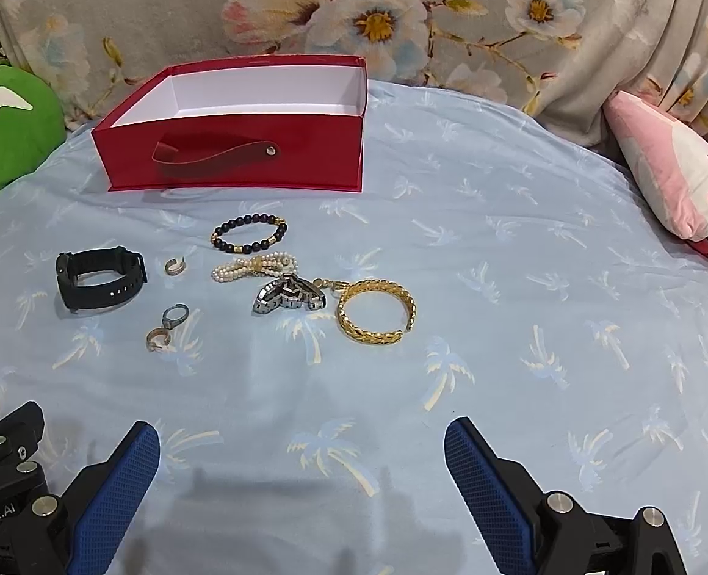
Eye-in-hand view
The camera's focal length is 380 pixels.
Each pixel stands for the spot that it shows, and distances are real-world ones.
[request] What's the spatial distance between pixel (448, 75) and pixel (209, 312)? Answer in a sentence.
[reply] A straight line from pixel (448, 75) to pixel (209, 312) would be 63.3 centimetres long.
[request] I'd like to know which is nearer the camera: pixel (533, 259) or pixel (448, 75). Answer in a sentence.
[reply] Comparing how far pixel (533, 259) and pixel (448, 75) are from the camera, the nearer is pixel (533, 259).
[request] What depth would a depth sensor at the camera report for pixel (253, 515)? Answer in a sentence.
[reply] The estimated depth of pixel (253, 515) from the camera is 16.5 centimetres.
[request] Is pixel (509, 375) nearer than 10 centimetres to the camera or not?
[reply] no
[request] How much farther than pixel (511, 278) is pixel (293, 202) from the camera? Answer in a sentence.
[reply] Seen from the camera, pixel (293, 202) lies further off than pixel (511, 278) by about 6.3 centimetres.
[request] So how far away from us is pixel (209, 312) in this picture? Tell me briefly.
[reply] The camera sees pixel (209, 312) at a depth of 26.6 centimetres.
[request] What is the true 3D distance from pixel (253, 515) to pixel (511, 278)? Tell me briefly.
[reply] From pixel (253, 515) to pixel (511, 278) it is 28.4 centimetres.
